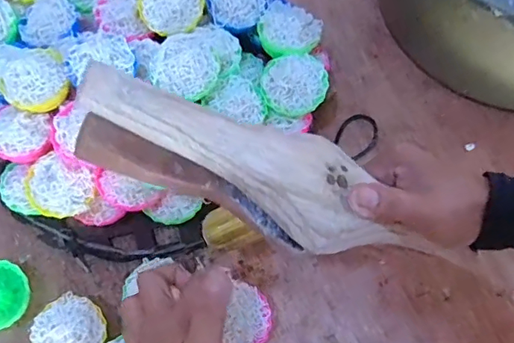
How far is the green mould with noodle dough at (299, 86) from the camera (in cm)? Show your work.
Opposite edges: (260, 85), (329, 85)
True span ≈ 6.5 cm
Span in pixels = 329 - 260 = 69 px
Focal length ≈ 480 px
Depth = focal length · true span / span in pixels = 480 · 6.5 / 69 = 45.2 cm
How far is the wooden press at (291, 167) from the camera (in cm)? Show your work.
Opposite edges: (77, 94), (459, 258)
True span ≈ 23.0 cm
Span in pixels = √((459 - 77)² + (258 - 94)²) = 416 px
Depth = focal length · true span / span in pixels = 480 · 23.0 / 416 = 26.5 cm
